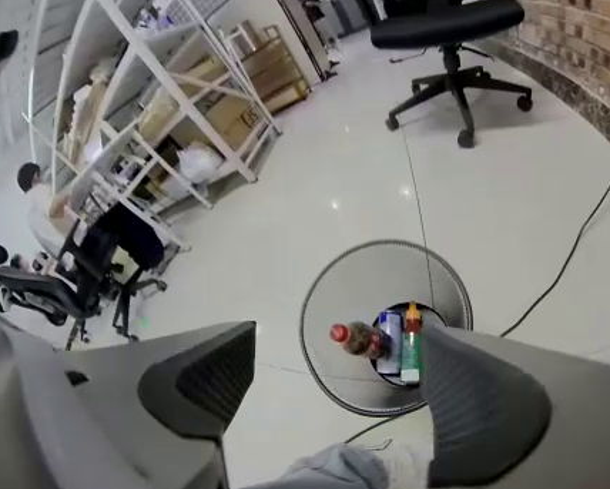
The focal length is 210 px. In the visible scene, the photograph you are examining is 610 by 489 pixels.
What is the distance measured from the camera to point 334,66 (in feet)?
7.36

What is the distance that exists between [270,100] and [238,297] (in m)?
2.00

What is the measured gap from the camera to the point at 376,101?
3.661ft

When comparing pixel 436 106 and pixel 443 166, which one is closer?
pixel 443 166

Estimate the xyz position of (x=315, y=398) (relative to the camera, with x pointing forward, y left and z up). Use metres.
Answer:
(0.495, -0.016, -0.389)

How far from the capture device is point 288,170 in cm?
116.2

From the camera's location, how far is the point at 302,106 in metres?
1.74

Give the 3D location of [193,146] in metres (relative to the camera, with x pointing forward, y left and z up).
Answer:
(1.205, 0.711, 0.585)

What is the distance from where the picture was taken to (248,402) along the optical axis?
578 millimetres

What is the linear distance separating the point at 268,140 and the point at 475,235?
153.8 centimetres

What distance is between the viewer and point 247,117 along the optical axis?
1.32 metres

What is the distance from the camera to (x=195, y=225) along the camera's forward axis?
1.43 m

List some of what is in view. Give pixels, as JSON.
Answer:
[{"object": "red cap", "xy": [338, 332]}]

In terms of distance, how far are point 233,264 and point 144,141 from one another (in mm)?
954

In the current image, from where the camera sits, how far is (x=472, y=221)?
1.602 feet

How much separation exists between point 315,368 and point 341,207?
0.59m

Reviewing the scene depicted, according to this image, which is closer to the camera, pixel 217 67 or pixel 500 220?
pixel 500 220

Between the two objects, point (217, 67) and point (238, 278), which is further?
point (217, 67)
